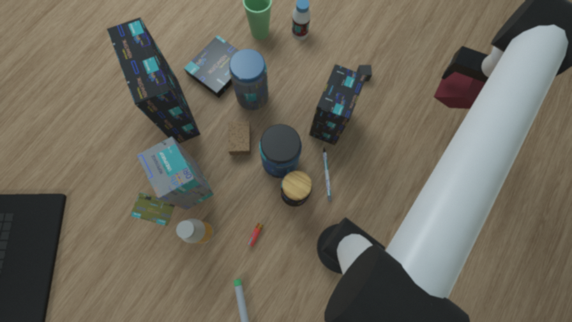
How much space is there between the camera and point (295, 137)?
58.5 centimetres

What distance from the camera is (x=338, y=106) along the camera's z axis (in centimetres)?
57.7

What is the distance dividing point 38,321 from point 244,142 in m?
0.533

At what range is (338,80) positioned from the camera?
23.32 inches

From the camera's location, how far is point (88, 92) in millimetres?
742

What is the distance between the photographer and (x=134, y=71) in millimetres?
523

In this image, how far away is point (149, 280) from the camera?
0.633 m

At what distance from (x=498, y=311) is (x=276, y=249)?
0.477m

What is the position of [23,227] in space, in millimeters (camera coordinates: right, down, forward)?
(-550, 140, 643)

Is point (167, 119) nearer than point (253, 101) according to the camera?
Yes

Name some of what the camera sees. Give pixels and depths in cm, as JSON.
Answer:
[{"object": "card", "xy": [152, 209], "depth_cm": 67.1}, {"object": "box", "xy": [336, 104], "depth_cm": 57.8}, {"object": "bottle", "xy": [195, 231], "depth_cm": 53.9}]

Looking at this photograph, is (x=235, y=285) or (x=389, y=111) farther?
(x=389, y=111)

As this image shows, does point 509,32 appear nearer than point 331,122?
Yes

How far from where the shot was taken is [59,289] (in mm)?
624

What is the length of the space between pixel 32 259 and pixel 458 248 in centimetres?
77.0

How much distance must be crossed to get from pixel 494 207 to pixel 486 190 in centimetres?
51.9

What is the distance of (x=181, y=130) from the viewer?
659mm

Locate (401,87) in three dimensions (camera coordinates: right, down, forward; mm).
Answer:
(288, -183, 767)
